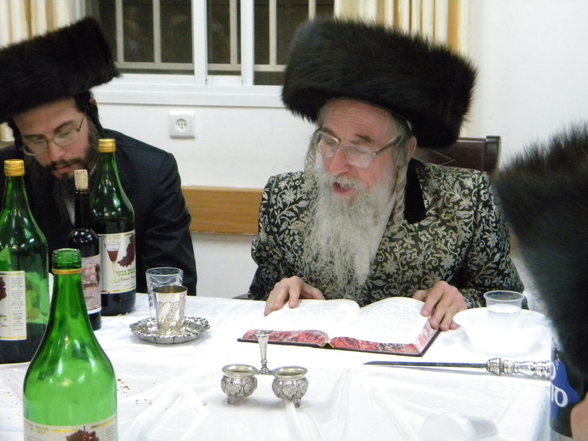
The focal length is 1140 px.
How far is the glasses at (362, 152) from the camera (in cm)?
226.9
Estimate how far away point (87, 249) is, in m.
1.93
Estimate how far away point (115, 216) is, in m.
2.01
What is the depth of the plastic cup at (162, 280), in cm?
204.1
